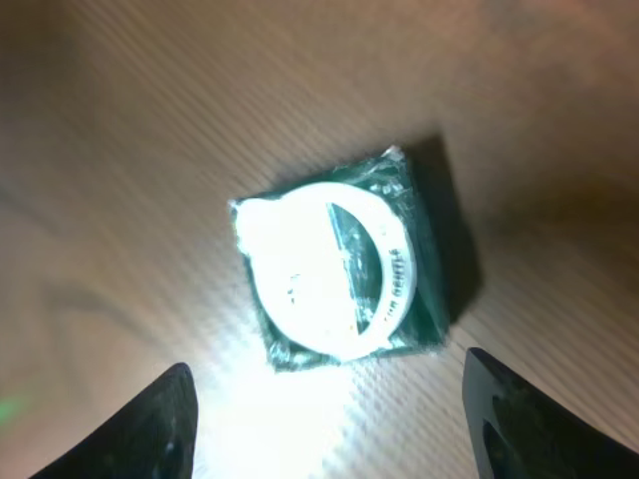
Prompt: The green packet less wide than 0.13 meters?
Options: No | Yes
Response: Yes

